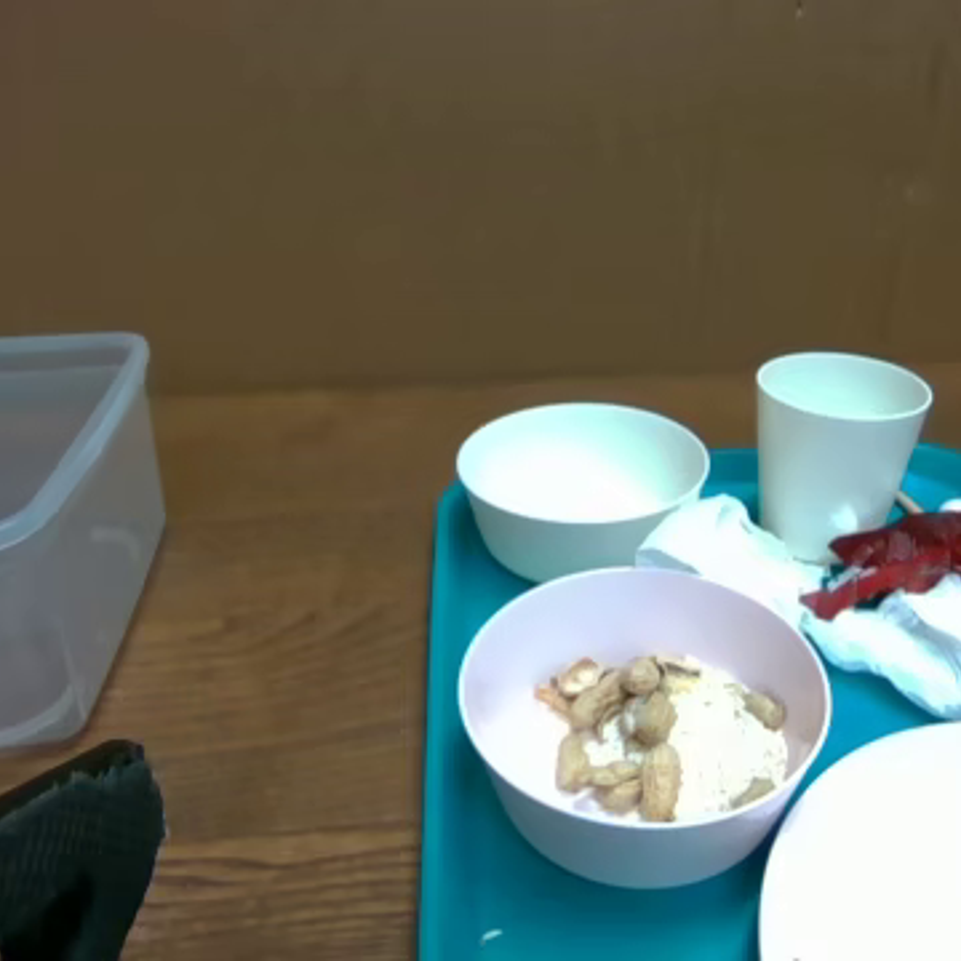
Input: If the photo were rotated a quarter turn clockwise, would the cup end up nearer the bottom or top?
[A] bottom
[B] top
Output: [A] bottom
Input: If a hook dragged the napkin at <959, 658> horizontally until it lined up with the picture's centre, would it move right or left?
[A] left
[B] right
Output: [A] left
